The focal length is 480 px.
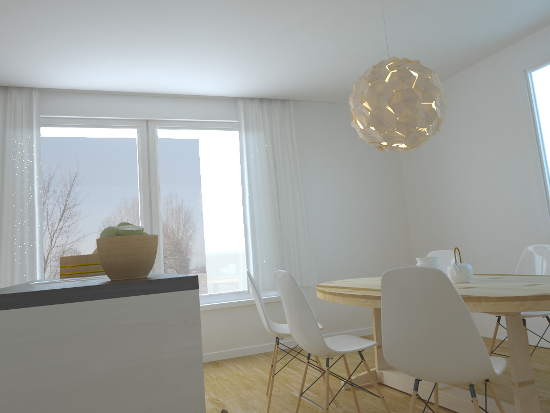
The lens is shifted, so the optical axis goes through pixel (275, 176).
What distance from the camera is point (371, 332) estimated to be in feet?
17.6

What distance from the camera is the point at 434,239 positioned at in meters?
5.40

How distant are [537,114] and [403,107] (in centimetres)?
198

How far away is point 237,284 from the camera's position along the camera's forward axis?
16.5 feet

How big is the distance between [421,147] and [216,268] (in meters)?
2.74

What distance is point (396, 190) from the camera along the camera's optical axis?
19.2 feet

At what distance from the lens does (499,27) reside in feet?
13.1

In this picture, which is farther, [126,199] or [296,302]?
[126,199]

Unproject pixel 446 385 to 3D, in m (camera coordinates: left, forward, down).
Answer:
(-1.07, 2.96, 1.30)

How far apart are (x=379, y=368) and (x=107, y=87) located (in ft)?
11.4

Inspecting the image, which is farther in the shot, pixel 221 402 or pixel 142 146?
pixel 142 146

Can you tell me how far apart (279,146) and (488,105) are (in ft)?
7.14

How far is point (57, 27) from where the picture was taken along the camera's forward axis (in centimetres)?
338

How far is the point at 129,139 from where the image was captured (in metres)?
4.87

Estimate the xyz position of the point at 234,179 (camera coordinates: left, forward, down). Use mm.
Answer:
(444, 5208, 37)

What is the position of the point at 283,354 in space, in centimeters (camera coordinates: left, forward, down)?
(-8, 471, 176)

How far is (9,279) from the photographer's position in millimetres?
4084

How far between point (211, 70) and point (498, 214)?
10.0 ft

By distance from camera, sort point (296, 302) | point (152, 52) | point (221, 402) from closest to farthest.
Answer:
point (296, 302)
point (221, 402)
point (152, 52)

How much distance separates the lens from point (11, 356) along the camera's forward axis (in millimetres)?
1188

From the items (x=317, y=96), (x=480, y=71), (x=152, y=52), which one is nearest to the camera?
(x=152, y=52)

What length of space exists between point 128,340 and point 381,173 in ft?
15.9

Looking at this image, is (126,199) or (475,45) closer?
(475,45)
